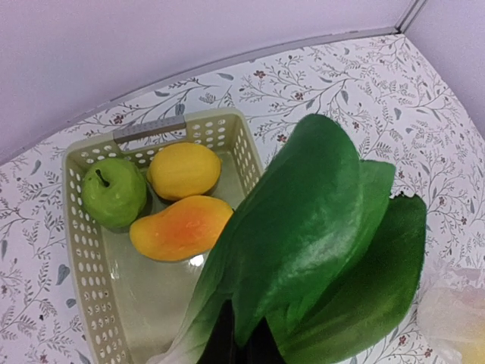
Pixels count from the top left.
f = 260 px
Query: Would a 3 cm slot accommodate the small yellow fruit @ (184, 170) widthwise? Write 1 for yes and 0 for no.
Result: 0
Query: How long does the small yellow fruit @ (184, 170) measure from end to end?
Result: ~8.7 cm
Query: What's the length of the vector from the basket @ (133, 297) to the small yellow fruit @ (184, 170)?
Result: ~16.4 cm
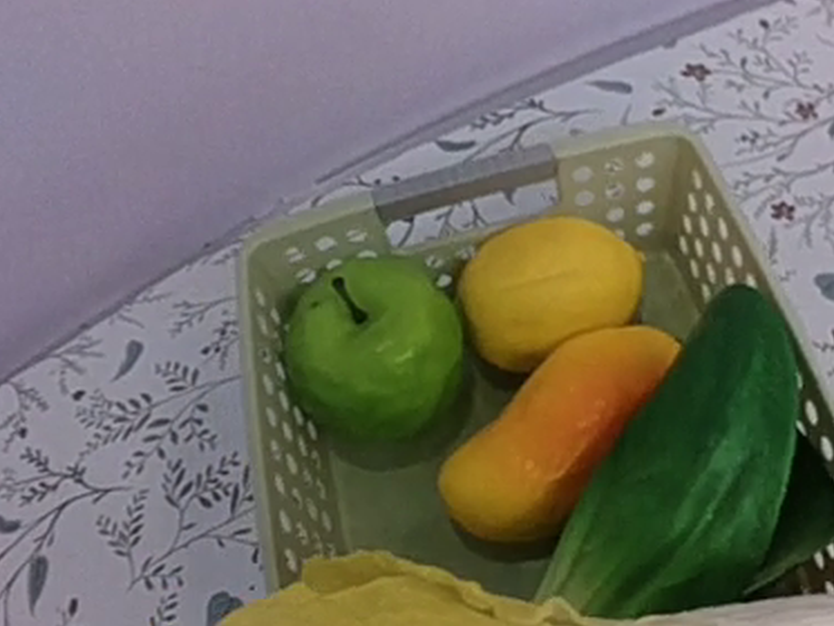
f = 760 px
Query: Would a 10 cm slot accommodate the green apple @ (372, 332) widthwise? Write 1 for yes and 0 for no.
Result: 1
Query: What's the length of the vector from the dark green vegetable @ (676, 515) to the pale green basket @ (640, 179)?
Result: ~17.3 cm
